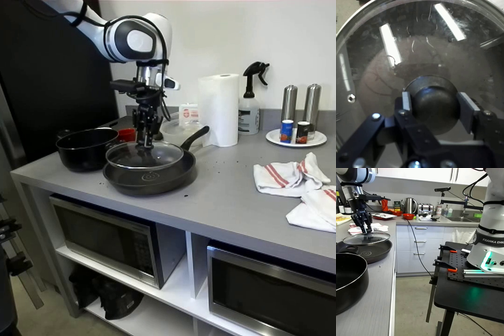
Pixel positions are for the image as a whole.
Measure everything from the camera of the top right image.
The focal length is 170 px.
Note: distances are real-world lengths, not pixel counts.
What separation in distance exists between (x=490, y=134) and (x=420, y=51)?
110mm

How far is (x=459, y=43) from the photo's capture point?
18.8 centimetres

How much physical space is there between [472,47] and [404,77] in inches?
3.14

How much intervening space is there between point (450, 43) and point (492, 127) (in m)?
0.106

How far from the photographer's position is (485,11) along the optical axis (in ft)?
0.632

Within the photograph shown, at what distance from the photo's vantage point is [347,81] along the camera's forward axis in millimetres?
179

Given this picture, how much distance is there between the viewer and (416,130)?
99 millimetres

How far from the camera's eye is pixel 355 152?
84mm

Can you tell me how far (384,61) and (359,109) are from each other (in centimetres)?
6.0

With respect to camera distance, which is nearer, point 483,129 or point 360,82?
point 483,129

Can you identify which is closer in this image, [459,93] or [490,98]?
[459,93]

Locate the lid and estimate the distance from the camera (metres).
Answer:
(424, 54), 0.183 metres

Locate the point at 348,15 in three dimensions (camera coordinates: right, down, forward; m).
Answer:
(-0.460, -0.445, 1.069)

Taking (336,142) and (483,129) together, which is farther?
(336,142)

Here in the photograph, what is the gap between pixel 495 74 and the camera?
0.656 ft

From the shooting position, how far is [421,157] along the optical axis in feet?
0.270

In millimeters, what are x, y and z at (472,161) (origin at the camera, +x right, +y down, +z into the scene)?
(26, 38, 88)

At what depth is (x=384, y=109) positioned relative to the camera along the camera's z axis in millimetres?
182
